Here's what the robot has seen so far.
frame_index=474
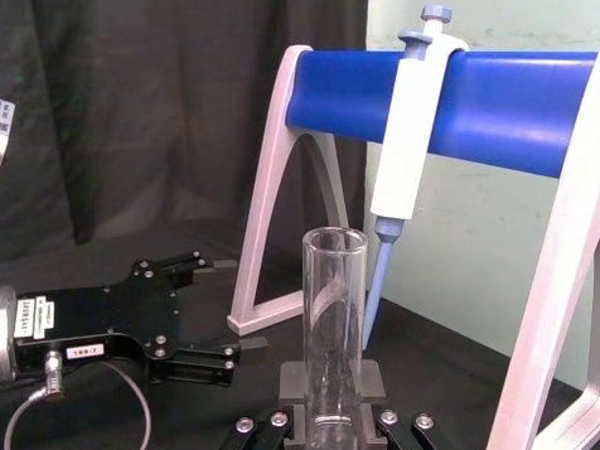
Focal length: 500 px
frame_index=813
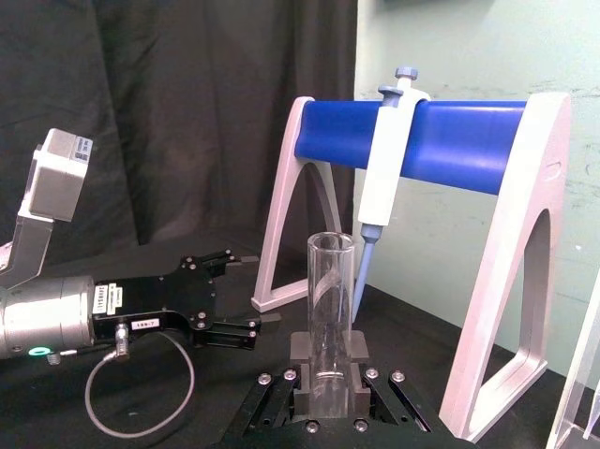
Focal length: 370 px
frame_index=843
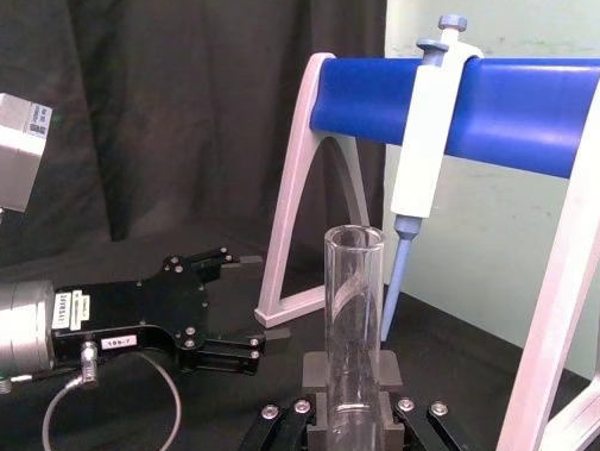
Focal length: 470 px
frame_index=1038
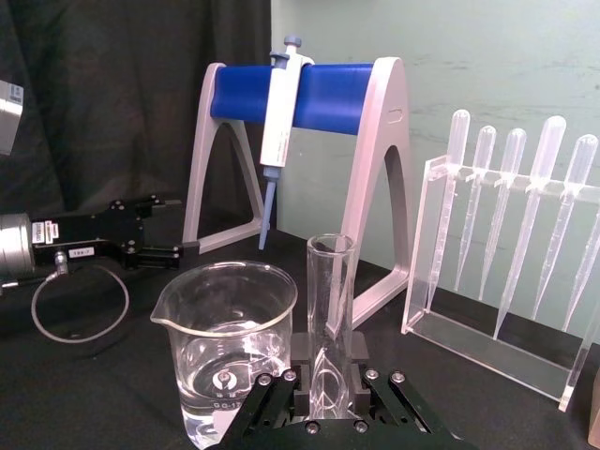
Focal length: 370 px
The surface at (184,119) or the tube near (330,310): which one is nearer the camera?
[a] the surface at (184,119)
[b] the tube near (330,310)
b
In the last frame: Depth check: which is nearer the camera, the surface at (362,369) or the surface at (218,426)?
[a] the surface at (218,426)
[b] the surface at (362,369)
b
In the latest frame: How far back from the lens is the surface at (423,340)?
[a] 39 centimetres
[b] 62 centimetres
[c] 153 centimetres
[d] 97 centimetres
a
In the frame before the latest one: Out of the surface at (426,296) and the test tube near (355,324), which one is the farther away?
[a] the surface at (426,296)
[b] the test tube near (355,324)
a
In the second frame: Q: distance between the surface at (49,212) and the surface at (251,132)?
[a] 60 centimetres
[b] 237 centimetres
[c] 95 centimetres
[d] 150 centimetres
a
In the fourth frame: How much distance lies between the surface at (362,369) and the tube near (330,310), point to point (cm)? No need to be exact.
3 centimetres
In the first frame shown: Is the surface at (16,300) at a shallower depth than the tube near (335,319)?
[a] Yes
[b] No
b
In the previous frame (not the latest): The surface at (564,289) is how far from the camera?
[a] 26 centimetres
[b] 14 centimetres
a
